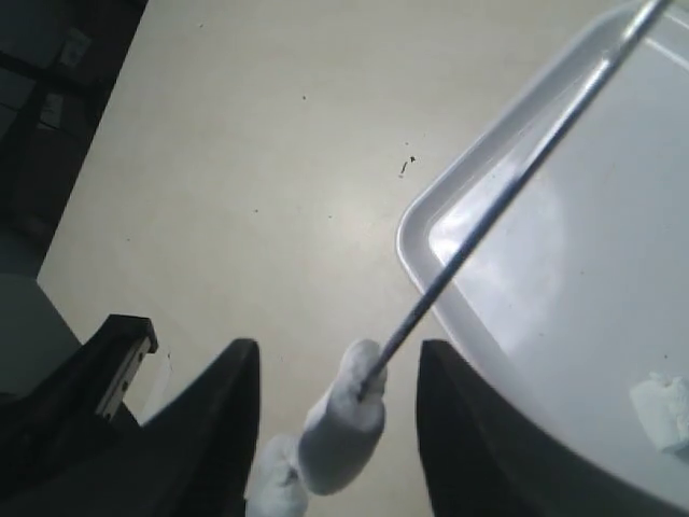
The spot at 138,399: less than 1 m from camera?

Yep.

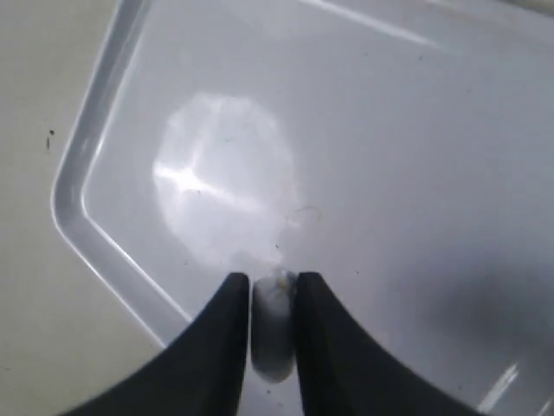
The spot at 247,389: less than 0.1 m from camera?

Nope.

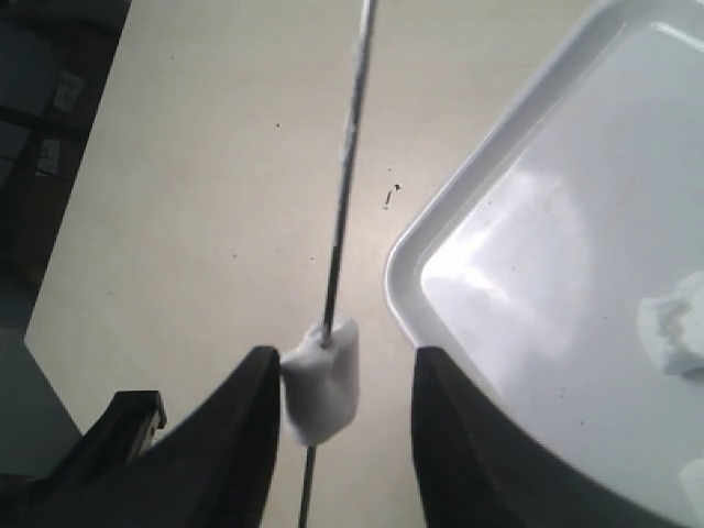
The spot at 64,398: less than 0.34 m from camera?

Nope.

